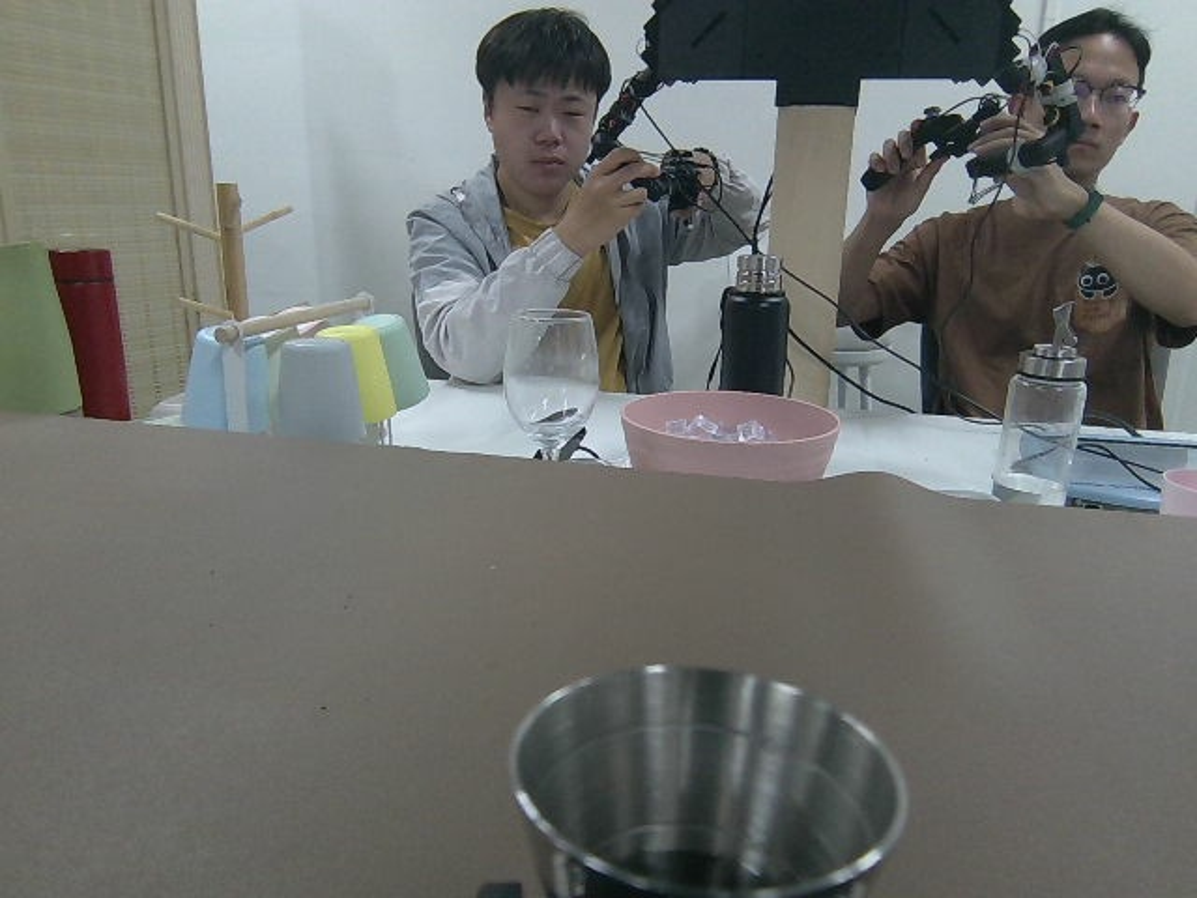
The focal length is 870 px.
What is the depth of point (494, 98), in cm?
125.0
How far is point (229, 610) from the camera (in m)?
0.387
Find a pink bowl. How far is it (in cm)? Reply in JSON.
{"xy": [707, 457], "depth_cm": 70.2}
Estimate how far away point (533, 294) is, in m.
1.206
